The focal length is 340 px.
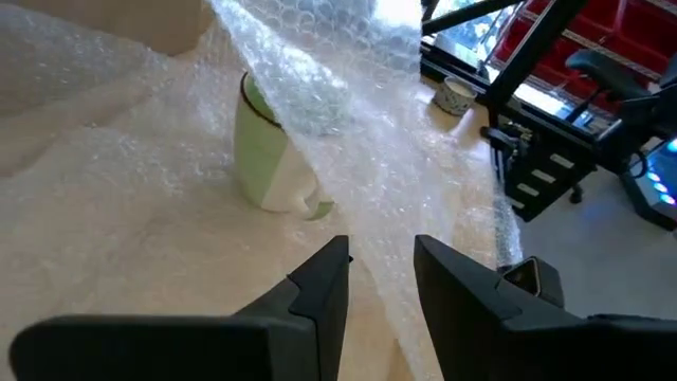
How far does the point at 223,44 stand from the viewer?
47.1cm

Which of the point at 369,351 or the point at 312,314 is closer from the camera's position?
the point at 312,314

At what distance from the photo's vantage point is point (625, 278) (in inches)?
66.26

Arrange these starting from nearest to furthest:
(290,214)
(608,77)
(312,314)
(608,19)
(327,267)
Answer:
(312,314) → (327,267) → (290,214) → (608,77) → (608,19)

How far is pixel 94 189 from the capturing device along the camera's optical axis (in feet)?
0.867

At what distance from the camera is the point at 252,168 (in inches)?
10.54

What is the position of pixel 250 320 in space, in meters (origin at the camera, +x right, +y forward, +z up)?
(-0.010, 0.039, -0.014)

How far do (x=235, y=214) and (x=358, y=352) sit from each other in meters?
0.150

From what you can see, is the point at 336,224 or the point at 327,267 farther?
the point at 336,224

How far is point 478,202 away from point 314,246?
0.241m

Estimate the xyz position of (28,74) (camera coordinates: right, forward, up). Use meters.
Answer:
(-0.259, 0.281, 0.099)

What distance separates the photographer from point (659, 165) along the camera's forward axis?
2.412 metres

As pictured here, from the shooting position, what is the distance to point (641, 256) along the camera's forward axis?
187.0 cm

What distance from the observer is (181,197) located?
11.31 inches

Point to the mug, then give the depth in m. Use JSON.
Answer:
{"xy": [261, 157], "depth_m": 0.251}

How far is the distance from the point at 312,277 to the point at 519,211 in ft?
2.564

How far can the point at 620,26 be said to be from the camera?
2.203m

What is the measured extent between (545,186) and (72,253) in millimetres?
763
